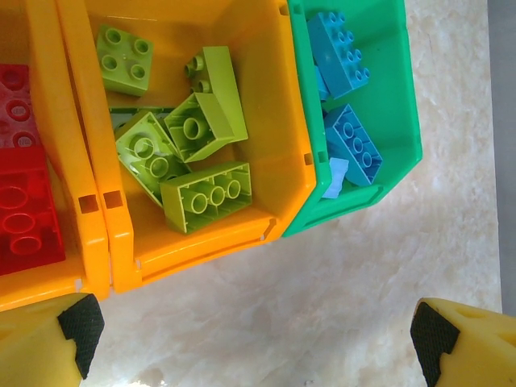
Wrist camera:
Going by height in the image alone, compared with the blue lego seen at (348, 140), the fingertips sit lower.
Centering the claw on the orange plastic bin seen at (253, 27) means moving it 0cm to the left and 8cm up.
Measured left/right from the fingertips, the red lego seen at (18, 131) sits 12cm to the left.
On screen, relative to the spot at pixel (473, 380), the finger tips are higher.
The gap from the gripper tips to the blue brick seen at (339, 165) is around 17cm.
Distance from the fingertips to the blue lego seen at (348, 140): 20cm.
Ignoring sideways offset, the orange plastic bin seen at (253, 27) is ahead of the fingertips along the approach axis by 16cm.
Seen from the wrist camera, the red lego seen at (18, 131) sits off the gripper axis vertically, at 3cm up.
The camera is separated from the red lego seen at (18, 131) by 16cm.
